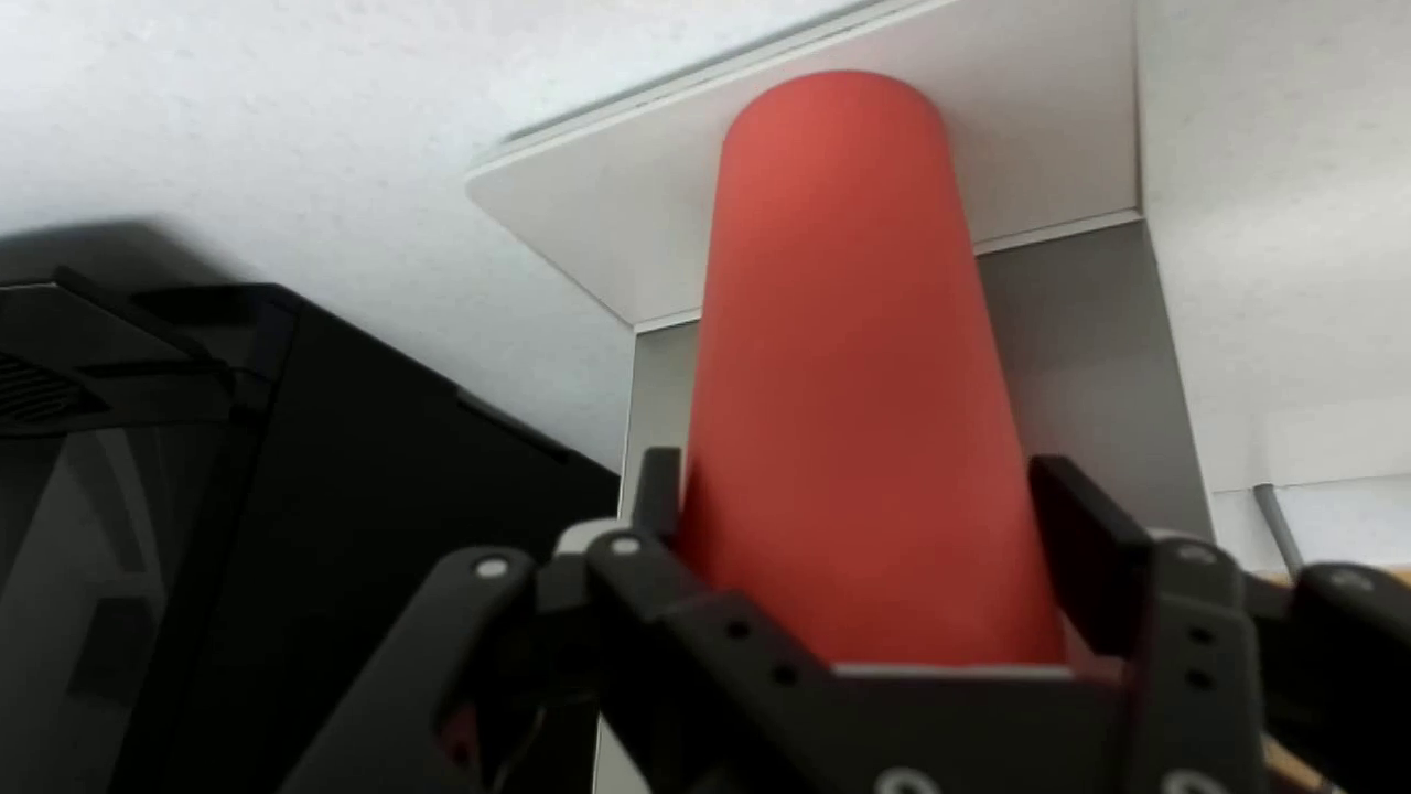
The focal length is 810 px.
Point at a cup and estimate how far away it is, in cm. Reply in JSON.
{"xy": [855, 332], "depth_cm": 15.7}
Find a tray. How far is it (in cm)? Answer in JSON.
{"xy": [1047, 132], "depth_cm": 20.7}
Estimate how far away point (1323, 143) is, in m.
0.235
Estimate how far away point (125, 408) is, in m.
0.338
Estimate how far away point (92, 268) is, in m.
0.328
